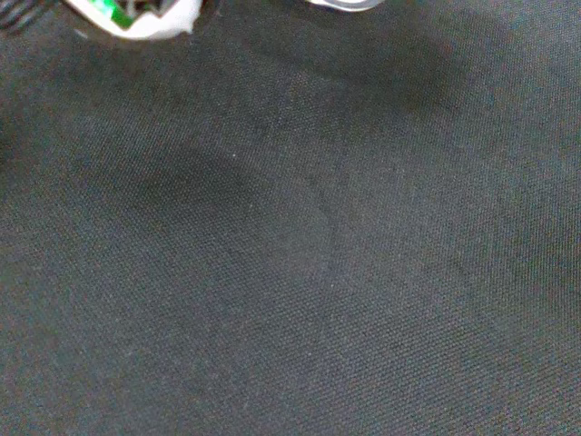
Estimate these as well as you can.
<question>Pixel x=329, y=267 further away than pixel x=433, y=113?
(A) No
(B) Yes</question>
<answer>(A) No</answer>
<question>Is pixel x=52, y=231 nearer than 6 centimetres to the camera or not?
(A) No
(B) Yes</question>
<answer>(A) No</answer>
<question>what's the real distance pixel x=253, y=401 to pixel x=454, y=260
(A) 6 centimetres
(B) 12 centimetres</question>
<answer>(A) 6 centimetres</answer>
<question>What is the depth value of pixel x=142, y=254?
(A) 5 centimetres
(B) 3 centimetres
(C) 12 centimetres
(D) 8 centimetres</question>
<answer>(C) 12 centimetres</answer>
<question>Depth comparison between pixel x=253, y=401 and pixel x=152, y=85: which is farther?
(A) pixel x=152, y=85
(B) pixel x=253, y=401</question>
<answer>(A) pixel x=152, y=85</answer>
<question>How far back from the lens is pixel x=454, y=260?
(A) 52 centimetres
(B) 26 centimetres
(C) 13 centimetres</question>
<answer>(C) 13 centimetres</answer>
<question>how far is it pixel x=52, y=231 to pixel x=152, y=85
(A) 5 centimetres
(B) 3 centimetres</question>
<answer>(A) 5 centimetres</answer>
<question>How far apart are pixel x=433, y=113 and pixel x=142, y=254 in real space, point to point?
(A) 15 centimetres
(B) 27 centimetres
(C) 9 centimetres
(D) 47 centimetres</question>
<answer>(C) 9 centimetres</answer>
